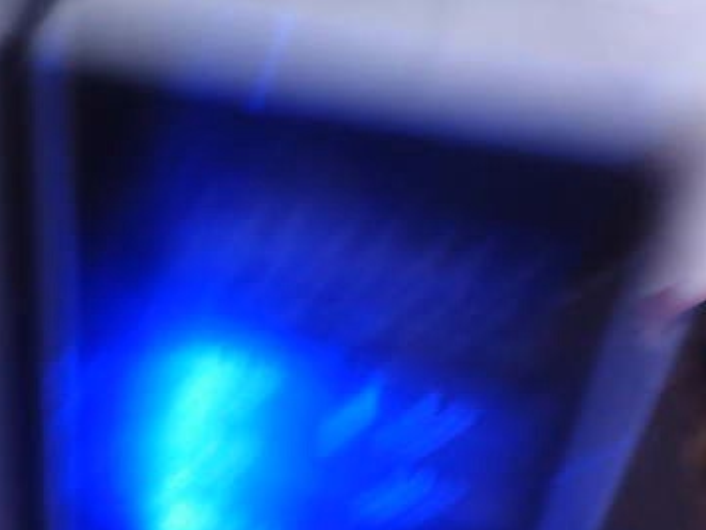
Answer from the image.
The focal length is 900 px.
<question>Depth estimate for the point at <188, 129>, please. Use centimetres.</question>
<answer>10.2 cm.</answer>
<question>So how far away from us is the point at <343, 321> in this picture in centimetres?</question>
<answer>11.2 cm.</answer>
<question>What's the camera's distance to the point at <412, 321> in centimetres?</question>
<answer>11.1 cm.</answer>
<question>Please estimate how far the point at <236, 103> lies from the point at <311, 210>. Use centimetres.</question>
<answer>1.5 cm.</answer>
